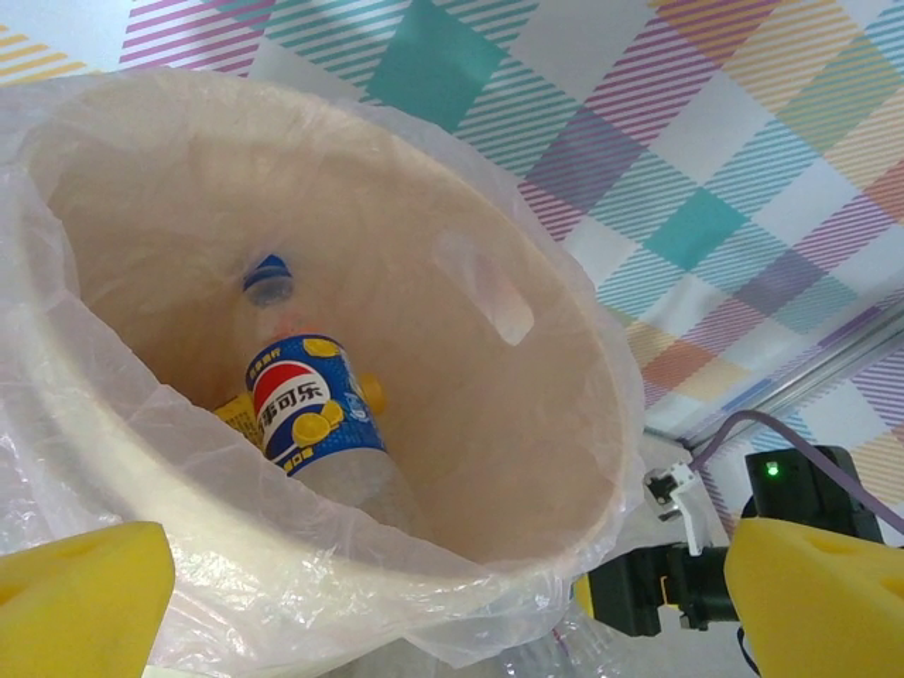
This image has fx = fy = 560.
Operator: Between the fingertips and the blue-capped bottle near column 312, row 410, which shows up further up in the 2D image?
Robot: The blue-capped bottle near column 312, row 410
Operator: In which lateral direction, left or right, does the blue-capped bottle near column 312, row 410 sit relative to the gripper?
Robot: Left
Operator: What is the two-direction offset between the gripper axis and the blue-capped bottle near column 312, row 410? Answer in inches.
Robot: Left: 2.5 in, down: 2.9 in
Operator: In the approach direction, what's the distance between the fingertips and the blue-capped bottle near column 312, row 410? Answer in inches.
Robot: About 6.1 in
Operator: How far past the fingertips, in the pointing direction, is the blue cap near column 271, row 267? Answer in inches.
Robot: About 10.8 in
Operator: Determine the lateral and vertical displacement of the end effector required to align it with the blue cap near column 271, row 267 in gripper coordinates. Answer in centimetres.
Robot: Left: 11.1 cm, down: 4.2 cm
